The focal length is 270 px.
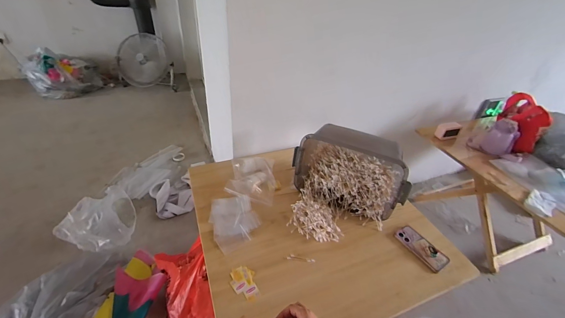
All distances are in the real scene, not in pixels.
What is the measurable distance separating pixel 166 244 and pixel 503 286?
6.155 feet

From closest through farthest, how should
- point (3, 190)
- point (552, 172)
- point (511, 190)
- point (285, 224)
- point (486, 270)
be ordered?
point (285, 224), point (511, 190), point (552, 172), point (486, 270), point (3, 190)

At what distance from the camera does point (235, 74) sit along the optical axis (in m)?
1.014

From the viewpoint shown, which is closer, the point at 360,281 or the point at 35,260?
the point at 360,281

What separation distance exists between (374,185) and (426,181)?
1495 mm

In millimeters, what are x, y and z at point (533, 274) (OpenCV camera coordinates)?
(1404, 647, 1489)

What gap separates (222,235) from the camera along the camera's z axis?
0.866 m

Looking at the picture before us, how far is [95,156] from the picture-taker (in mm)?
2192

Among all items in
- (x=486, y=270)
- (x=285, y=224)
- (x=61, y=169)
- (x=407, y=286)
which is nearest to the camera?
(x=407, y=286)

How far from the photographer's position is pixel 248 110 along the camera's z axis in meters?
1.113

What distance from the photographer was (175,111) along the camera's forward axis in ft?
8.415

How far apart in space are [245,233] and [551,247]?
79.31 inches

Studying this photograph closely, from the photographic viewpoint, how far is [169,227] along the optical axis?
1.562 m

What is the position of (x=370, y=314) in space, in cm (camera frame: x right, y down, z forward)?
(23.5, 41.5, 71.0)

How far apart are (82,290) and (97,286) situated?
5.3 centimetres

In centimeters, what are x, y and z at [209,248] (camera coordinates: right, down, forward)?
(-22.6, 28.0, 83.0)

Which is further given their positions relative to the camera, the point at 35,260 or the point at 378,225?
the point at 35,260

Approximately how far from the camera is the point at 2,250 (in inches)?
56.50

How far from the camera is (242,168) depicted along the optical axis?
1107mm

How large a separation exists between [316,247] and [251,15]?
0.823 m

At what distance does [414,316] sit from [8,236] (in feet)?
7.167

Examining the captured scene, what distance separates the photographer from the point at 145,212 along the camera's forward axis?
5.211 ft

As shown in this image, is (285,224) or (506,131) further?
(506,131)
